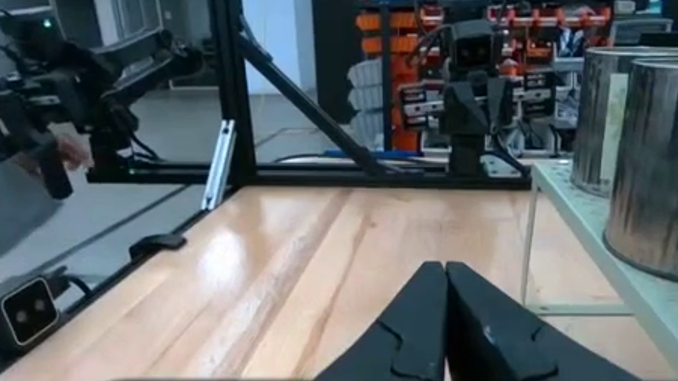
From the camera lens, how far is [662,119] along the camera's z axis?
0.615 feet

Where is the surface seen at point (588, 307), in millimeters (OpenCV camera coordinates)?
(226, 106, 417)

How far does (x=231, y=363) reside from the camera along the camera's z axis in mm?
402

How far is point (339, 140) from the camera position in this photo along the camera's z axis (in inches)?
31.01

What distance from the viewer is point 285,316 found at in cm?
45.3

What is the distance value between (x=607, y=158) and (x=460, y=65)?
0.965ft

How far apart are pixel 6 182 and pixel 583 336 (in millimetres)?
553

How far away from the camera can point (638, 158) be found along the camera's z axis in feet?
0.66

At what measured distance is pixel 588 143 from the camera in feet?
0.99

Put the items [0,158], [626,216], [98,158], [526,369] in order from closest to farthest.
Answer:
[526,369] < [626,216] < [0,158] < [98,158]

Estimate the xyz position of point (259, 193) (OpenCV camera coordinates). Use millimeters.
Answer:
(-122, 5, 788)

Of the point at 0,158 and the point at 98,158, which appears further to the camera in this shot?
the point at 98,158

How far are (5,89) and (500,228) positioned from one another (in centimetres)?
54.5

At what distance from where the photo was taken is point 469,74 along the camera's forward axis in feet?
1.82

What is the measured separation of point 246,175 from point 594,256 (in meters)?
0.66

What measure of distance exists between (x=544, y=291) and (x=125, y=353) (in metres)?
0.38

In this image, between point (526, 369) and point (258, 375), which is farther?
point (258, 375)

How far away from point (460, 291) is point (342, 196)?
0.66 m

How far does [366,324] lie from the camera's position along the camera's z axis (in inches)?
16.90

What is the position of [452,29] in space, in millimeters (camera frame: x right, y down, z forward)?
(132, -186, 552)

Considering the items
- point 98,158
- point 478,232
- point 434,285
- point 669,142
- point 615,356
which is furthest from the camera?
point 98,158

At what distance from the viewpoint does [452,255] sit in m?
0.54
